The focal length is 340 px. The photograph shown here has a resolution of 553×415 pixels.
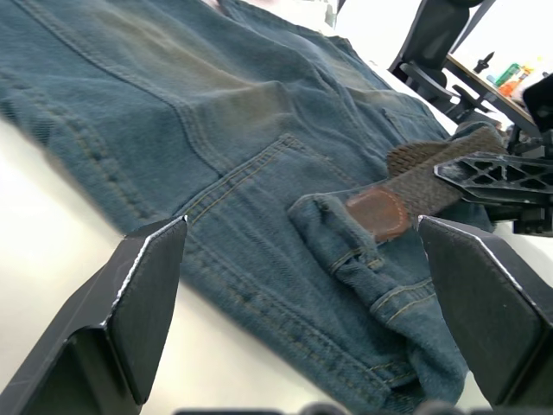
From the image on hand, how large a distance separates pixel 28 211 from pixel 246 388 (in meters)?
0.10

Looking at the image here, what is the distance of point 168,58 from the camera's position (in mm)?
252

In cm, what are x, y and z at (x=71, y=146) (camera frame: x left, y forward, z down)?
(8.8, 14.6, -2.6)

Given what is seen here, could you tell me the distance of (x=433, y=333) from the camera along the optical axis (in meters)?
0.15

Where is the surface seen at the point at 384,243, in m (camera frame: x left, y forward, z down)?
(-0.065, 0.207, 0.022)

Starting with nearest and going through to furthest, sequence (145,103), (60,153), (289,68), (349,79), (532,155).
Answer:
(60,153) → (145,103) → (532,155) → (289,68) → (349,79)

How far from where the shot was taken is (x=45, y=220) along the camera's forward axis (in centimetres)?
13.0

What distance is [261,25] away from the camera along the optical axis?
442mm

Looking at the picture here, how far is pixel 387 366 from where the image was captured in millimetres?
148

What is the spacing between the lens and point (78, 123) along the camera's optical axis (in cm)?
15.4

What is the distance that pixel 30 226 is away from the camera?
0.12 metres

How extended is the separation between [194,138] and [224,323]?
0.11 metres

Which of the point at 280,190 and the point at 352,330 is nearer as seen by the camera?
the point at 352,330

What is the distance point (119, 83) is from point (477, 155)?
22.5 cm

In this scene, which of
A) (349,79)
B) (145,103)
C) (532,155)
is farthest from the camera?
(349,79)

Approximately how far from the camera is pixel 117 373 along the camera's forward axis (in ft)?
0.20

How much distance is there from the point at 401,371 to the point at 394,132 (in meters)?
0.28

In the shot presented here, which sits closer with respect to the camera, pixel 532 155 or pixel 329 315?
pixel 329 315

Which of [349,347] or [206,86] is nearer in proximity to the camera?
[349,347]

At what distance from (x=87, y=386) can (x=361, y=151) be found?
0.900ft

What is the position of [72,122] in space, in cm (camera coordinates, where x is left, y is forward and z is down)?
(9.2, 15.2, -3.8)

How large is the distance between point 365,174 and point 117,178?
0.612 ft

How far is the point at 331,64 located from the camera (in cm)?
47.5
